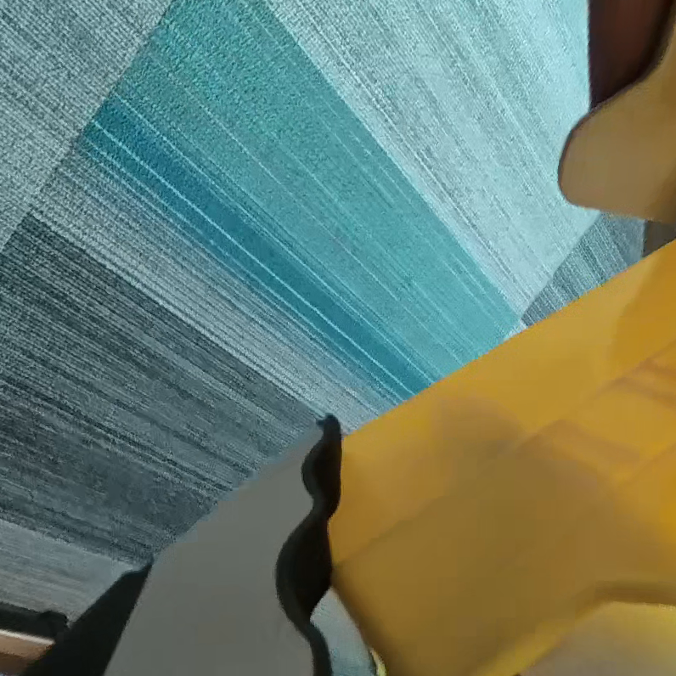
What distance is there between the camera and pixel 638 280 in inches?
6.21

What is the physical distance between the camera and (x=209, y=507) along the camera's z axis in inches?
54.62

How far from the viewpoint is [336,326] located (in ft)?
4.630

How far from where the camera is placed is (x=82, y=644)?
0.263 feet

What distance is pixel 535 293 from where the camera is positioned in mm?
1637

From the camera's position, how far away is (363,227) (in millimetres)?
1377

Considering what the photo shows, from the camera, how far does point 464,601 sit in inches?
3.58
